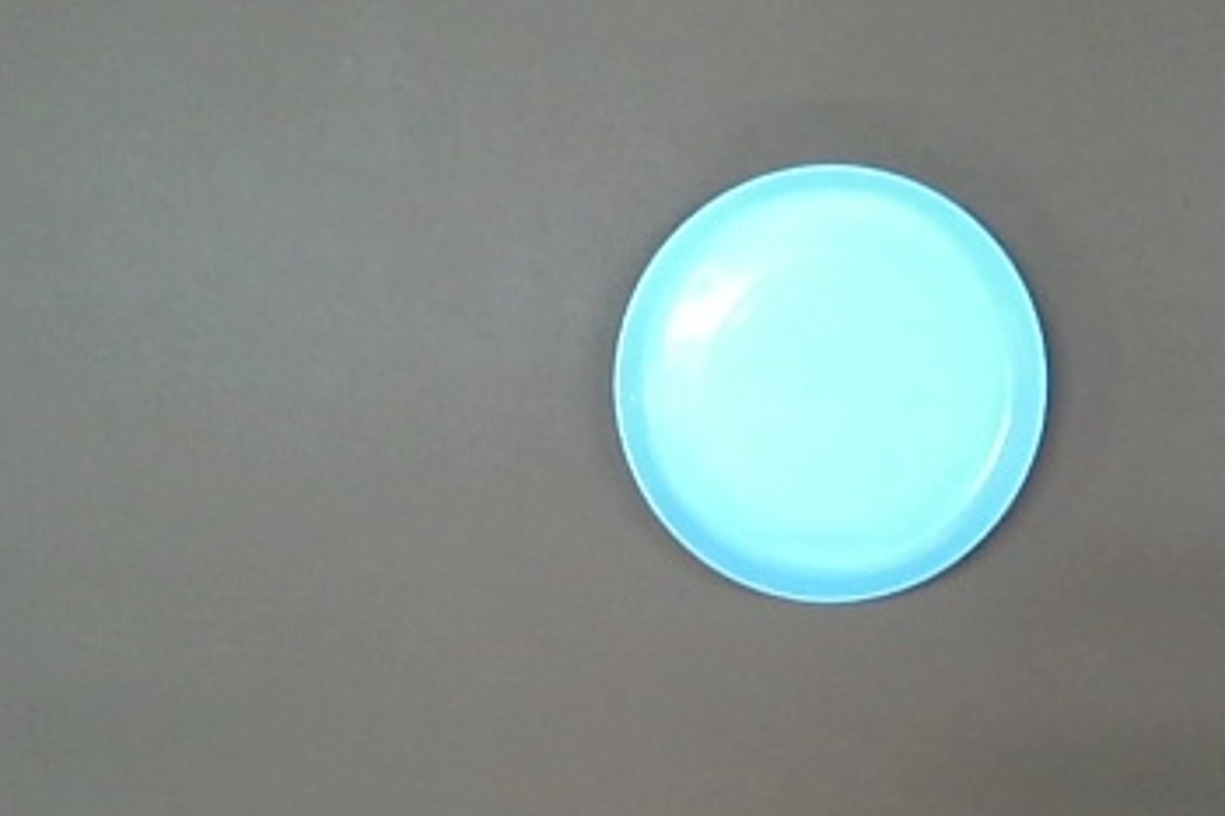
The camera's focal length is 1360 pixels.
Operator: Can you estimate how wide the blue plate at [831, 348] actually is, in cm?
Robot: 18.4 cm.
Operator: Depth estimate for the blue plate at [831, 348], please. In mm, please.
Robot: 590 mm.
